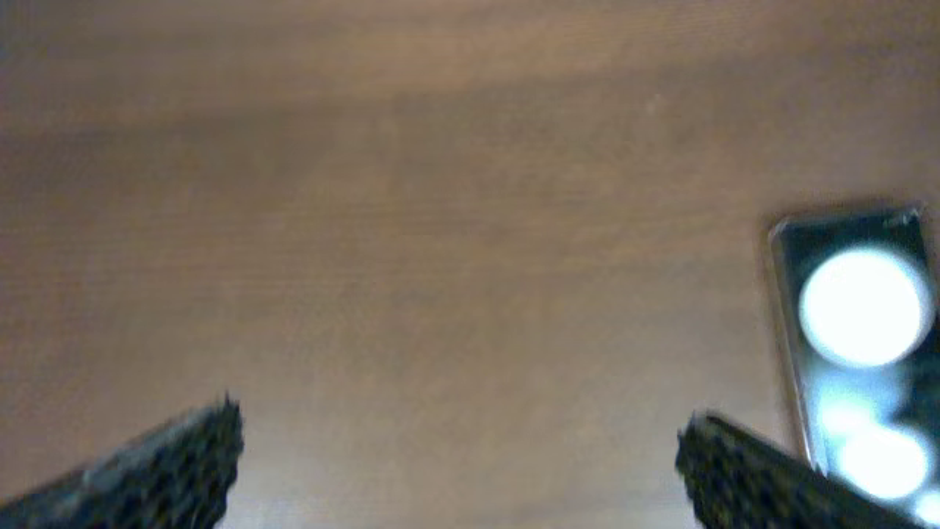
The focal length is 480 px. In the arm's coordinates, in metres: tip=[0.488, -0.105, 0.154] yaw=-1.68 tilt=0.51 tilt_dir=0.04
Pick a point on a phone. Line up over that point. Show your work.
Phone: pixel (857, 285)
Going straight down, the gripper lands at: (492, 344)
Gap right in the picture ≈ 0.178 m
Gap up in the picture ≈ 0.033 m
Picture right, in the arm's axes = (cos(yaw), sin(yaw)) = (cos(-1.68), sin(-1.68)) = (-0.109, -0.994)
Picture up, in the arm's axes = (-sin(yaw), cos(yaw)) = (0.994, -0.109)
Move = gap right × picture right + gap up × picture up = 0.178 × (-0.109, -0.994) + 0.033 × (0.994, -0.109) = (0.013, -0.181) m
Goal = tip + move = (0.488, -0.105) + (0.013, -0.181) = (0.501, -0.286) m
Length of the move = √(0.013² + (-0.181)²) = 0.181 m
Lined up before moving (within 0.02 m)? 0.181 ≥ 0.02, so no
